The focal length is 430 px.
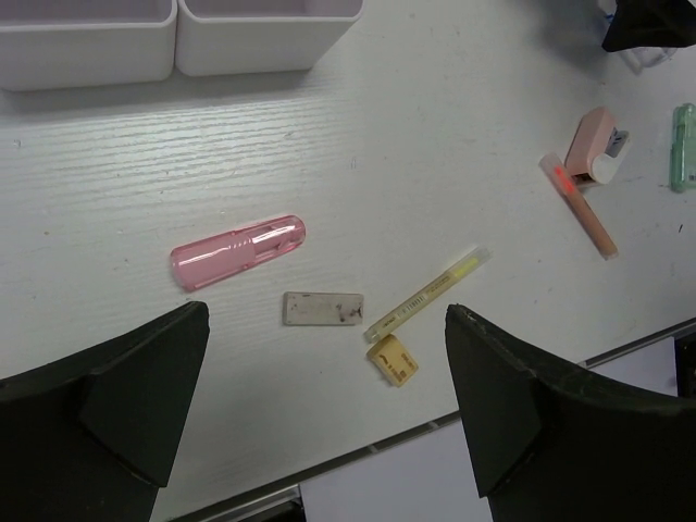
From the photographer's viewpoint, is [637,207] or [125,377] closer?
[125,377]

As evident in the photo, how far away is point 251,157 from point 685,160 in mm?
424

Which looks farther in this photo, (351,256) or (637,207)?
(637,207)

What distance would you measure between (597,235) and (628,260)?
58 mm

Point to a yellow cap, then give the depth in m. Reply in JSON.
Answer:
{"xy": [393, 359], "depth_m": 0.304}

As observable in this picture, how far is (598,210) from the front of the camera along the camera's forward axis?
0.390 meters

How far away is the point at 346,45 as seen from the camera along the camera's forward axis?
29.4 centimetres

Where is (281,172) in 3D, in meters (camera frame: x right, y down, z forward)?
(-0.039, -0.061, 0.281)

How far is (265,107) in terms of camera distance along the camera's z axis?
276 mm

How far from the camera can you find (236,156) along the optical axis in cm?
27.0

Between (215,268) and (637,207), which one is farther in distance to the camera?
(637,207)

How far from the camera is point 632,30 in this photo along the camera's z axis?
343mm

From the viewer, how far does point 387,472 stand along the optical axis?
1.041 ft

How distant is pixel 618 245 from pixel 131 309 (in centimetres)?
41.8

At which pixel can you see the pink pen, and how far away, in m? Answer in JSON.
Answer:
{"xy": [237, 251], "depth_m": 0.261}

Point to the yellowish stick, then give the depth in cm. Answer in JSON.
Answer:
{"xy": [426, 294], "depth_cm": 31.8}

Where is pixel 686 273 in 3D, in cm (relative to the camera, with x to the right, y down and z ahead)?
(36.3, 0.9, 44.1)

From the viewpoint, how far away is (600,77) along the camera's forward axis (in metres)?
0.384

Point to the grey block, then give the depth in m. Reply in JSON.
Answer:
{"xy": [323, 309], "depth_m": 0.285}

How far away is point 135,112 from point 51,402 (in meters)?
0.221

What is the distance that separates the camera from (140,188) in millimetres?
251
